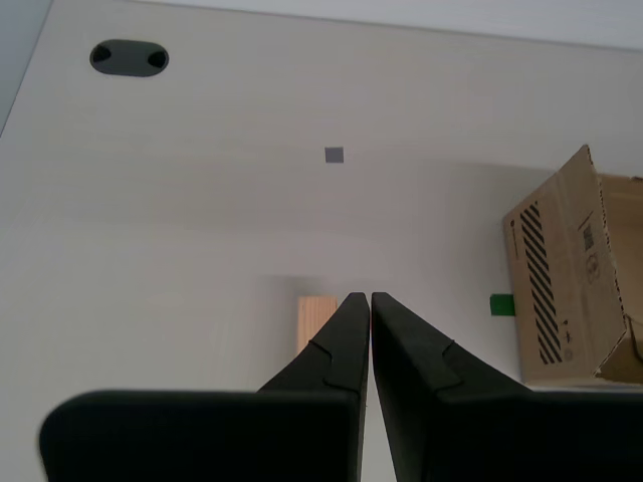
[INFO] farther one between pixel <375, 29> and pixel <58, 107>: pixel <375, 29>
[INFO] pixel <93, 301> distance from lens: 406 millimeters
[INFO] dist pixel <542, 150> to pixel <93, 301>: 571 millimeters
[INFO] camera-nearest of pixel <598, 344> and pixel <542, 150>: pixel <598, 344>
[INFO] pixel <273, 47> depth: 548 millimeters
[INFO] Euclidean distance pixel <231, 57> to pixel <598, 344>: 532 millimeters
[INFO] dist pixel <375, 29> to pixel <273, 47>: 154 millimeters
